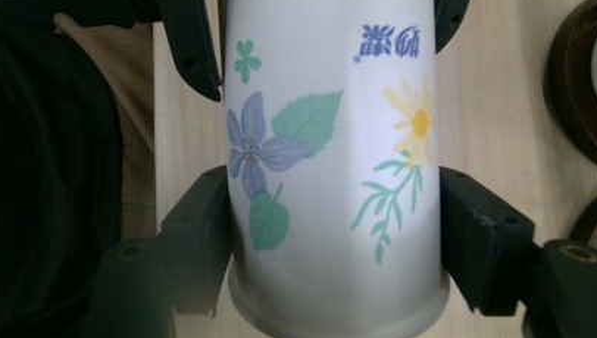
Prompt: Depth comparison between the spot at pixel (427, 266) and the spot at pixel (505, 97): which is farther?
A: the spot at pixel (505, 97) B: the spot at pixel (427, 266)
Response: A

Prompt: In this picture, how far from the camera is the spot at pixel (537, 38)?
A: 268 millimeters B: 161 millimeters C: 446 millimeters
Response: B

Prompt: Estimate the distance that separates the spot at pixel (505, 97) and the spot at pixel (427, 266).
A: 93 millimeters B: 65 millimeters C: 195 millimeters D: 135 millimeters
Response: D

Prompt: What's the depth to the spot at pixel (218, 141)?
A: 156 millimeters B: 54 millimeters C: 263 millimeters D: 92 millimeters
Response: A

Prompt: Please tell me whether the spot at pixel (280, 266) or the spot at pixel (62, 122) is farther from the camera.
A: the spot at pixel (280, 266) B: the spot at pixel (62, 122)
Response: B

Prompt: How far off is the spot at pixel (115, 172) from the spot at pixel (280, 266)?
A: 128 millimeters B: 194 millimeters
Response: B

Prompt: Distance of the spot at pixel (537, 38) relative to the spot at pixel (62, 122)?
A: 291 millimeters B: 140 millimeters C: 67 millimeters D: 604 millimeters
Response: A

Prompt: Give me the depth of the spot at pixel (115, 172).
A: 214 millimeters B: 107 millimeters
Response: A

